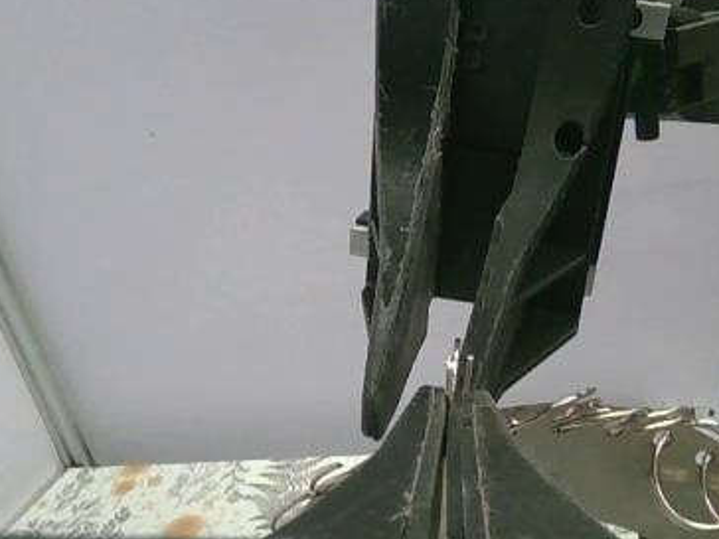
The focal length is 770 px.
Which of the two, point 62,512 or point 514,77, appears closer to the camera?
point 514,77

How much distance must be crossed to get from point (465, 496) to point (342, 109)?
28.14 inches

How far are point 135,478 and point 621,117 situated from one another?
85.2cm

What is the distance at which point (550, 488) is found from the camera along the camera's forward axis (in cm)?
9.0

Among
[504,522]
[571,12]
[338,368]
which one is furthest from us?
[338,368]

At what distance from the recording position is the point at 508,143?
21.5 centimetres

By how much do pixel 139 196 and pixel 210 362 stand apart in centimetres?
20.9

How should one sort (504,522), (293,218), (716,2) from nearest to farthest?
(504,522), (716,2), (293,218)

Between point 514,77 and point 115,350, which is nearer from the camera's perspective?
point 514,77

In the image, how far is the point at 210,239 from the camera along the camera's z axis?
2.882 ft

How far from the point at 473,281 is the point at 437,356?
0.628m

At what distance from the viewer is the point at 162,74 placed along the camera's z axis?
0.819m

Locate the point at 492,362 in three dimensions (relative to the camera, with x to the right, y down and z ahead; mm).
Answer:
(33, 23, 184)

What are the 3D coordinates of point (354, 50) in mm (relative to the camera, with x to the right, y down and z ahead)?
(-2, -209, 755)

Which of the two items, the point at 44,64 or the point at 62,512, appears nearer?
the point at 44,64

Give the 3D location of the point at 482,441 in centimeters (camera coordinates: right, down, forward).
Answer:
(1.8, 2.5, 10.9)

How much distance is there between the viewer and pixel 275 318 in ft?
2.936

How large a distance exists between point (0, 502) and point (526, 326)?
0.901 metres

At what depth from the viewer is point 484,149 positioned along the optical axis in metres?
0.219

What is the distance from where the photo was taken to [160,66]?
81.6 cm

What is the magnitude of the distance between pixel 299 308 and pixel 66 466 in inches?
16.09

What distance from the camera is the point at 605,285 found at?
0.773m

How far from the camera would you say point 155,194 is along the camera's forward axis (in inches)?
34.44
